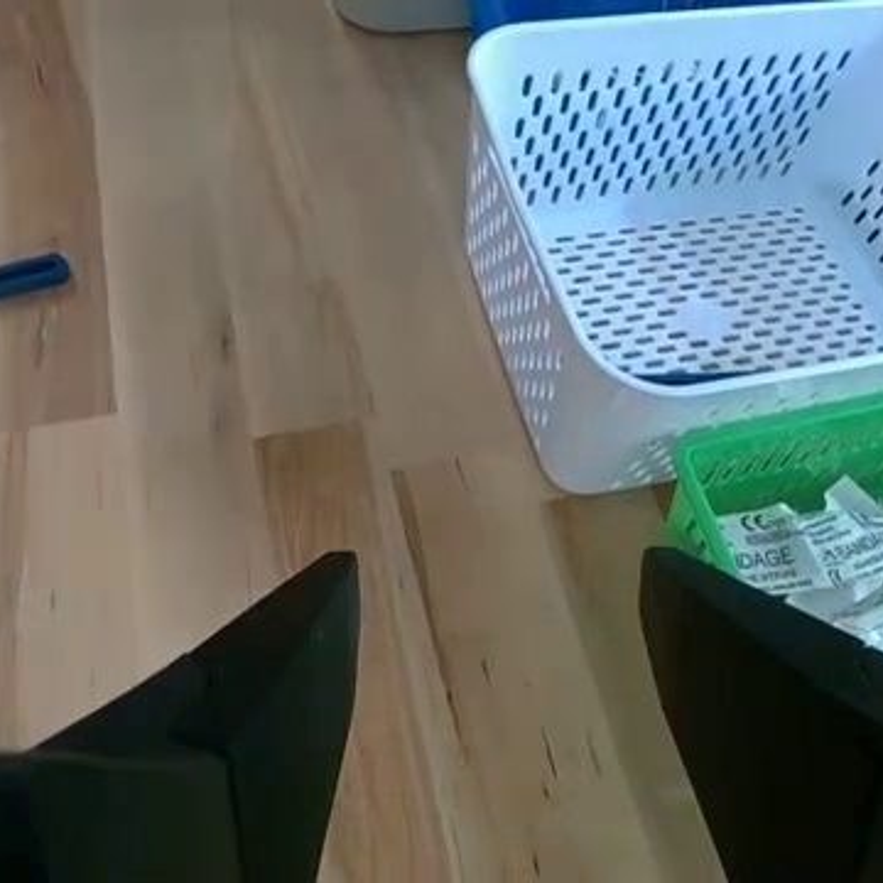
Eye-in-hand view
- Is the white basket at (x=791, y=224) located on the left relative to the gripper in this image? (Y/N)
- N.
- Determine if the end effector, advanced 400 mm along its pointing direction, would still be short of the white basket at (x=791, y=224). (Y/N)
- N.
